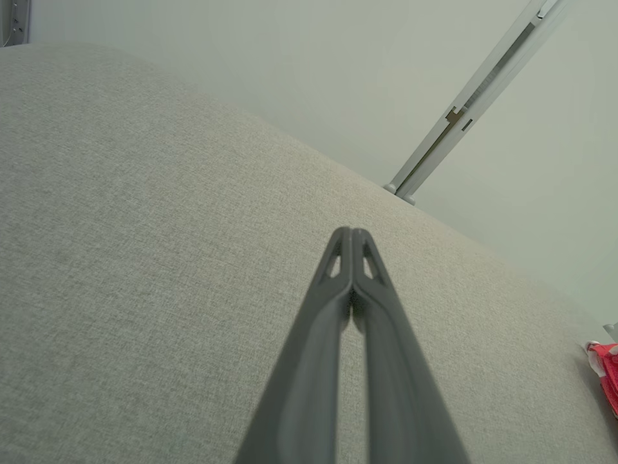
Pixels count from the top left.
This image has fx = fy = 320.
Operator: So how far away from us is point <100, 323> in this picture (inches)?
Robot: Approx. 7.0 inches.
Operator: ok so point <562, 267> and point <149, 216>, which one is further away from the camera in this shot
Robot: Point <562, 267>.
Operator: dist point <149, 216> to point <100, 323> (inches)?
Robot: Approx. 3.3 inches.
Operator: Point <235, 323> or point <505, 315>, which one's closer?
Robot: Point <235, 323>.
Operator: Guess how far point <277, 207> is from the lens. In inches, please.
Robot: Approx. 12.1 inches.
